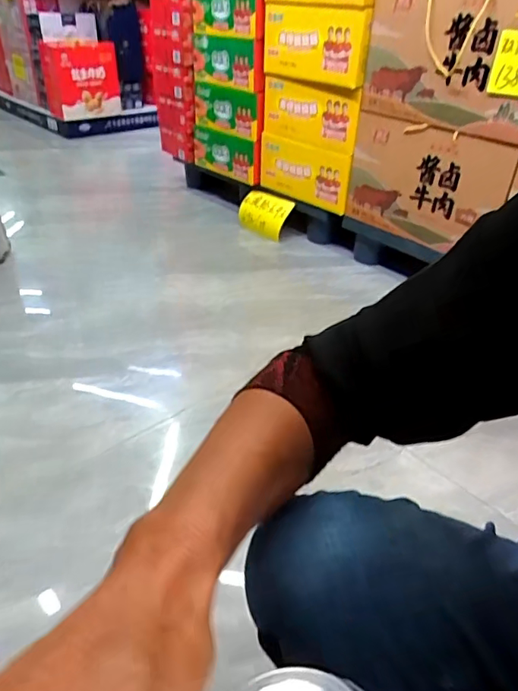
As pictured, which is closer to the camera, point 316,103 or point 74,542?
point 74,542

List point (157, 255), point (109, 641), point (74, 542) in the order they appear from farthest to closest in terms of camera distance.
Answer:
1. point (157, 255)
2. point (74, 542)
3. point (109, 641)

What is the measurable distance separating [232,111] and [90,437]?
3.859 ft

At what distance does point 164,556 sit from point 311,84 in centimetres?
138.4

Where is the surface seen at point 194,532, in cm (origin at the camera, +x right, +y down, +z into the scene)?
(-2.7, 7.9, 21.1)

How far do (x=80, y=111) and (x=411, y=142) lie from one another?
1.997 m

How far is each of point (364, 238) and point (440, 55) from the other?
18.32 inches

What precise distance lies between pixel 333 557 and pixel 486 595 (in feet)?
0.359

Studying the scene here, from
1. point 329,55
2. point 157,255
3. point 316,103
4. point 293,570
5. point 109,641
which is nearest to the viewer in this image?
point 109,641

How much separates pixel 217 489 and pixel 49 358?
3.010 ft

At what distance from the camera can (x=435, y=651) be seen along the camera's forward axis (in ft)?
0.934

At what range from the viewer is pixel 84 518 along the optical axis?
74.4 centimetres

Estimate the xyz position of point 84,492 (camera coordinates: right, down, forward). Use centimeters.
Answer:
(-27.2, 23.0, 78.2)

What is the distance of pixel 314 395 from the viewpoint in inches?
13.00

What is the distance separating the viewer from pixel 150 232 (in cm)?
160.8

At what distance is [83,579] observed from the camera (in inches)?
26.28

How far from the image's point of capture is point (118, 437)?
0.868 metres

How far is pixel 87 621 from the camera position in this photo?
169mm

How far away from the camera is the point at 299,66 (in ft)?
4.360

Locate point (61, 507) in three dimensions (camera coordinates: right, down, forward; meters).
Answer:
(-0.299, 0.245, 0.758)

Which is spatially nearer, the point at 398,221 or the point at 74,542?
the point at 74,542

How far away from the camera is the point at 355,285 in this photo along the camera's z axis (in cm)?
135.2
